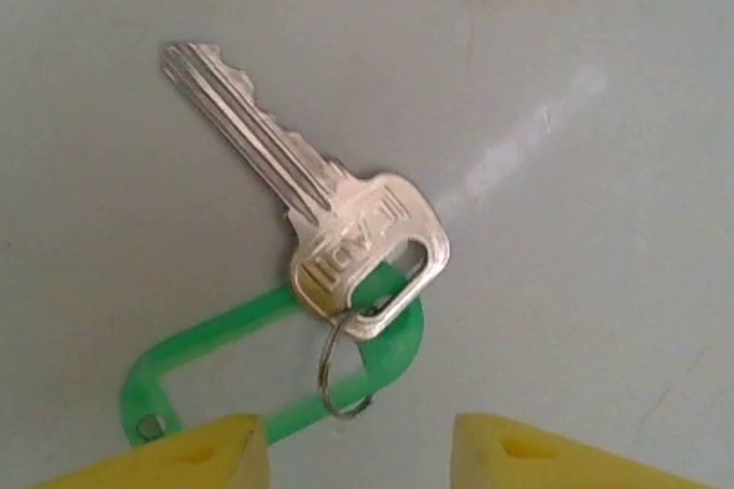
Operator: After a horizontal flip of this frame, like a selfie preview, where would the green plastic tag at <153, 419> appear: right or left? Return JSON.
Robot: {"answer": "right"}
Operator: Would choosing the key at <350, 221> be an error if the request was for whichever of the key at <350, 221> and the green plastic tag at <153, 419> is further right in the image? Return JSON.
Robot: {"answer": "no"}
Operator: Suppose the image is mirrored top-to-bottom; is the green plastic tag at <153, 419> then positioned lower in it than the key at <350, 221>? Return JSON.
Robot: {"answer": "no"}
